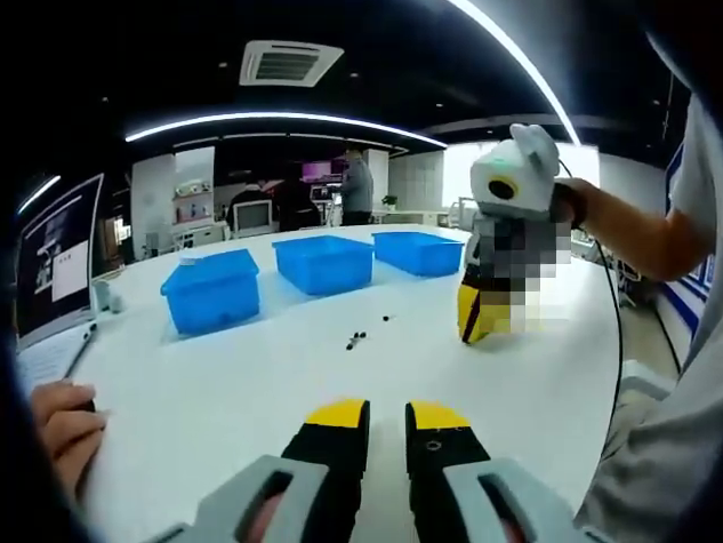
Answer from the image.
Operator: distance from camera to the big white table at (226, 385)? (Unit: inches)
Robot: approximately 5.6 in
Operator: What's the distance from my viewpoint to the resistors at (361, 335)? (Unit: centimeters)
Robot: approximately 21.3 cm
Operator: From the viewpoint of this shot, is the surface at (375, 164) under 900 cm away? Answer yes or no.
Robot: yes
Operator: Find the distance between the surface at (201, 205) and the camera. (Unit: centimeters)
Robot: approximately 309.5 cm
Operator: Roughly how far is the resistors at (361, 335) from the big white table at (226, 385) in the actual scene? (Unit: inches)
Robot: approximately 4.9 in
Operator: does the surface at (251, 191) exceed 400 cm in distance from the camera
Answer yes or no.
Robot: no
